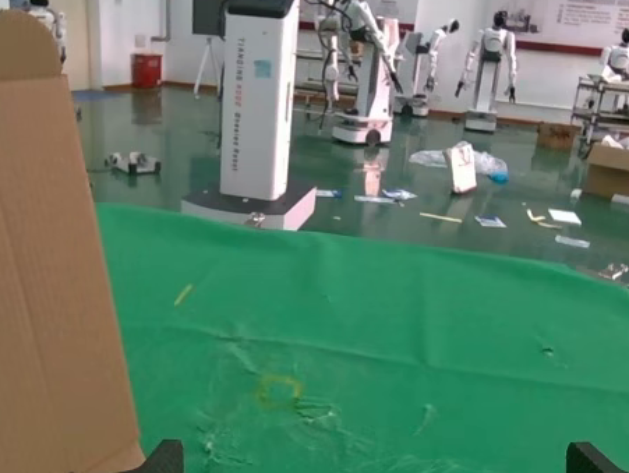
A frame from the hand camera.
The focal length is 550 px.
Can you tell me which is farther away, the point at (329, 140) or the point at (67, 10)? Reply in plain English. Between the point at (329, 140) and the point at (67, 10), the more distant from the lens is the point at (67, 10).
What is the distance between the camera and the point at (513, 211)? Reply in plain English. The scene depth at the point at (513, 211) is 3.23m.
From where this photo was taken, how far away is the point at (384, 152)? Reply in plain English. The point at (384, 152) appears at a camera distance of 4.45m.
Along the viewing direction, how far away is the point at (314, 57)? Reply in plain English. From where the picture was taken, the point at (314, 57) is about 5.40m away.
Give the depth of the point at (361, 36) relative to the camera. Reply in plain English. The point at (361, 36) is at a depth of 4.23m.
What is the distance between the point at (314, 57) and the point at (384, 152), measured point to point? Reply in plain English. The vector from the point at (314, 57) to the point at (384, 152) has a length of 1.56m.
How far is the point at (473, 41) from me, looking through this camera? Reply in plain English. Looking through the camera, the point at (473, 41) is about 5.61m away.
